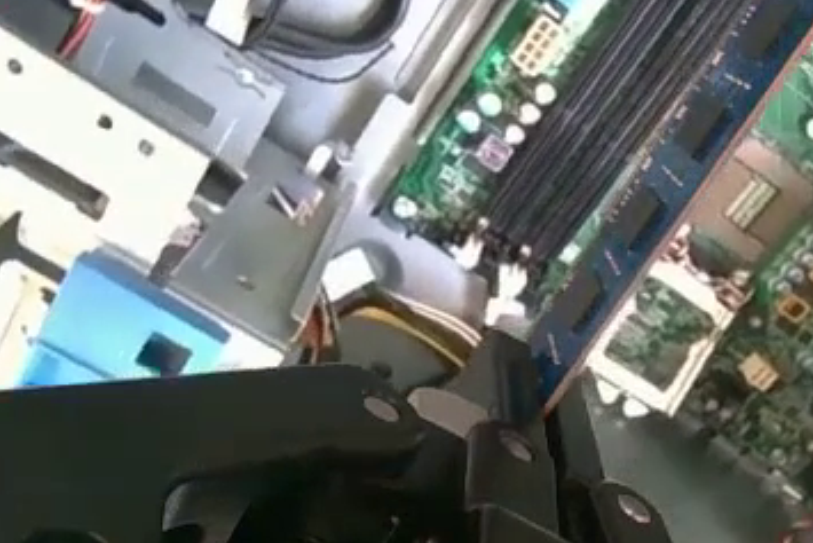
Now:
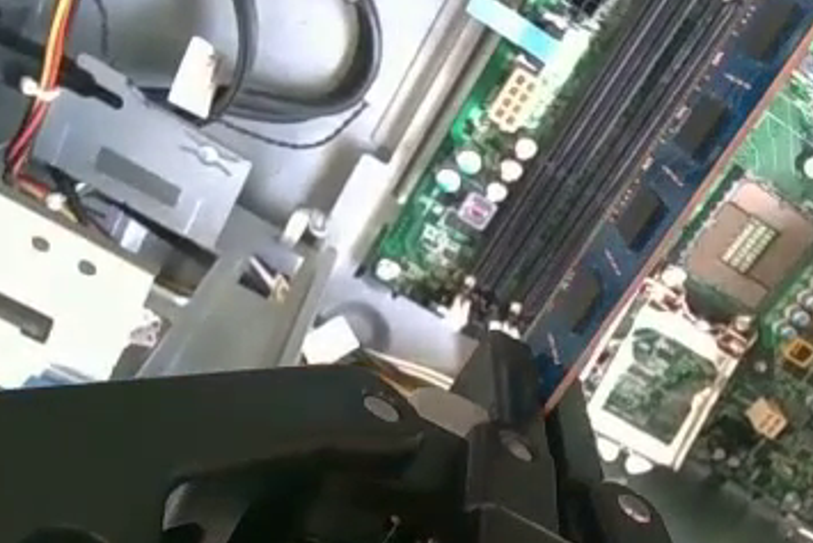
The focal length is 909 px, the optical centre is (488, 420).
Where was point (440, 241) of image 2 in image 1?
[457, 182]
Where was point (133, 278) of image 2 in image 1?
[190, 159]
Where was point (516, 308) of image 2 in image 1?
[526, 251]
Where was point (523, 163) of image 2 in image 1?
[541, 108]
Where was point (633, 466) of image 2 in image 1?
[630, 409]
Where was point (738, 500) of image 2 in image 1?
[727, 455]
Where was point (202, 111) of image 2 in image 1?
[237, 39]
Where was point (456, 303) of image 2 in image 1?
[469, 242]
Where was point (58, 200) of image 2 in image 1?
hidden
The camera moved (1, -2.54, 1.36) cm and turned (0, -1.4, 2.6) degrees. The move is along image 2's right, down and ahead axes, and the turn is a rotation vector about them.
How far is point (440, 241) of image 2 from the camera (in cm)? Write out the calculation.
In image 1: (457, 182)
Lens distortion: small
Without the rotation = (457, 182) rotated by (0, 1.4, -2.6) degrees = (468, 183)
Disparity in y = 183 - 241 = -58 px
Pixels from centre = 183 - 420 = -237 px
Depth = (focal length × move down - pixels from centre × move ahead) / disparity = (909 × (-2.54) - (-237) × 1.36) / (-58) = (-2308.86 - (-322.32)) / (-58) = -1986.54 / (-58) = 34.3 cm
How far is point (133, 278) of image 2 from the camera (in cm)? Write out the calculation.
In image 1: (190, 159)
Lens distortion: small
Without the rotation = (190, 159) rotated by (0, 1.4, -2.6) degrees = (203, 174)
Disparity in y = 174 - 278 = -104 px
Pixels from centre = 174 - 420 = -246 px
Depth = (focal length × move down - pixels from centre × move ahead) / disparity = (909 × (-2.54) - (-246) × 1.36) / (-104) = (-2308.86 - (-334.56)) / (-104) = -1974.3 / (-104) = 19.0 cm
